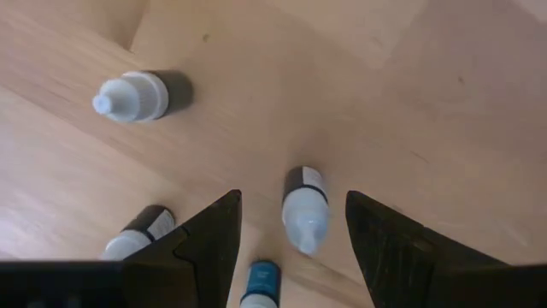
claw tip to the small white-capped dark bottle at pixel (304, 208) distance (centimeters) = 0.6
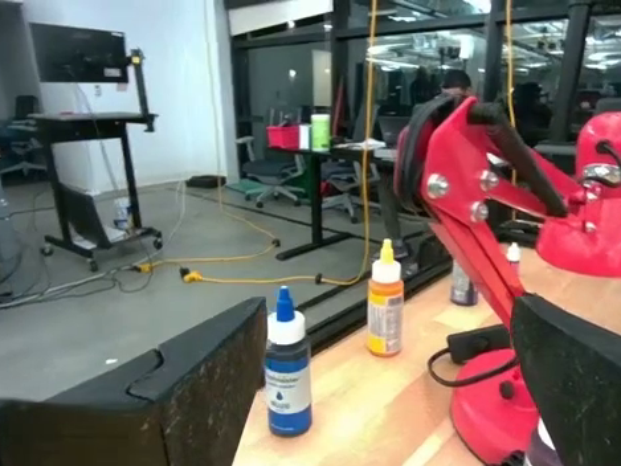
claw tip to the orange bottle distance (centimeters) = 32.0
